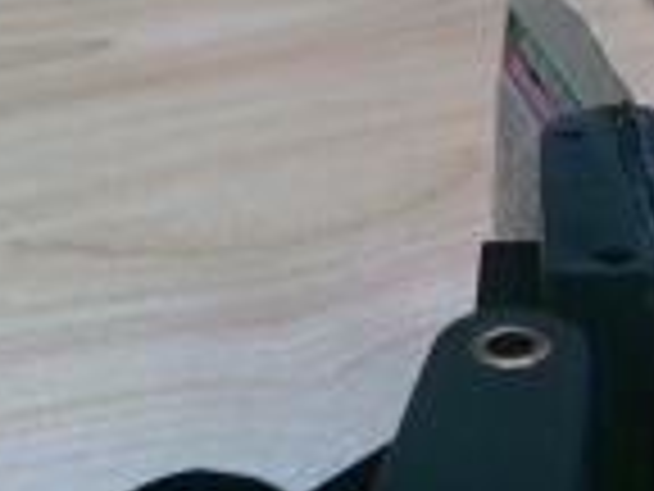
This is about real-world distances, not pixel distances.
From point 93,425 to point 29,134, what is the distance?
74 millimetres

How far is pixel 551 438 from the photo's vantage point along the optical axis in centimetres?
6.2

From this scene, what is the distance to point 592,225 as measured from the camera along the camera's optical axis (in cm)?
8.5

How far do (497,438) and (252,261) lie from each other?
0.491 feet

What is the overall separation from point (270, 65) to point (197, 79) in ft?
0.06

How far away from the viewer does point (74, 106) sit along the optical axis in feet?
0.78

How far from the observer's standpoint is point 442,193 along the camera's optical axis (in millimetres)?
220

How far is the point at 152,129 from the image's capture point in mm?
232

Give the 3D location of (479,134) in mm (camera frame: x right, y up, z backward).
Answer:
(36, 26, -230)

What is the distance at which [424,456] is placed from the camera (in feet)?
0.20

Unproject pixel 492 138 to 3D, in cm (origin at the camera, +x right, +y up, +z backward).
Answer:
(3.9, 2.5, -23.0)

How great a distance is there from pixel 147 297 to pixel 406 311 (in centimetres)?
5.0

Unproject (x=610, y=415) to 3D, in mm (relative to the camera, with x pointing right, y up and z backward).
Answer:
(23, -14, -80)

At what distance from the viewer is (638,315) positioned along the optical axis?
0.08 m

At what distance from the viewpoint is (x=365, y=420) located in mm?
188

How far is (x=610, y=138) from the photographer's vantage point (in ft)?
0.35
